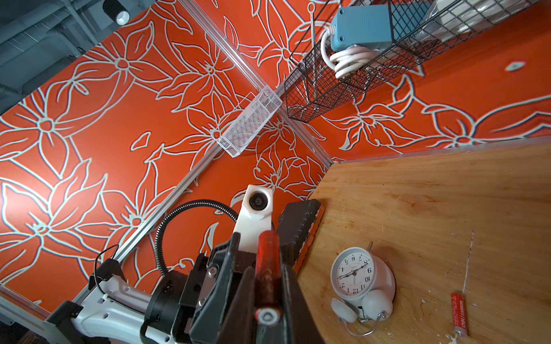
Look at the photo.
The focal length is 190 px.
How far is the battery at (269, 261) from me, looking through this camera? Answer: 9.4 cm.
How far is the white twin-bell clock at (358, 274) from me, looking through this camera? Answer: 38.4 cm.
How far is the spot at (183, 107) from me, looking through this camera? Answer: 73.6 cm.
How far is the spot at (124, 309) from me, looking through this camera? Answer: 25.2 cm.
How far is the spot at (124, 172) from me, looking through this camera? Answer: 65.5 cm.
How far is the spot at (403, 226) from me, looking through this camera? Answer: 43.0 cm.
